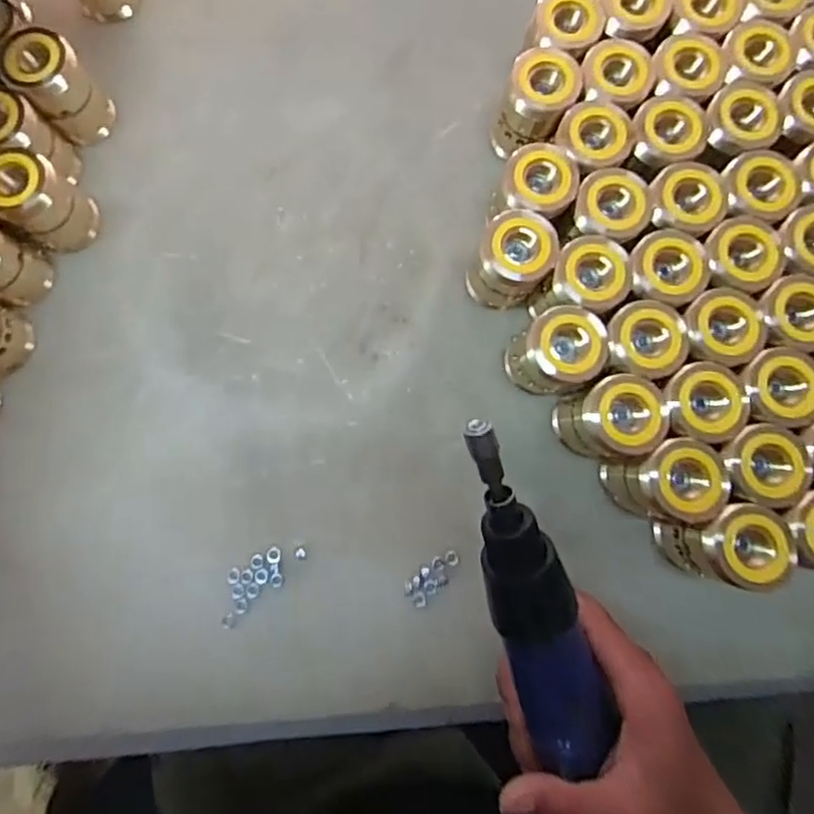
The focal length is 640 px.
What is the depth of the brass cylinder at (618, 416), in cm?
36.3
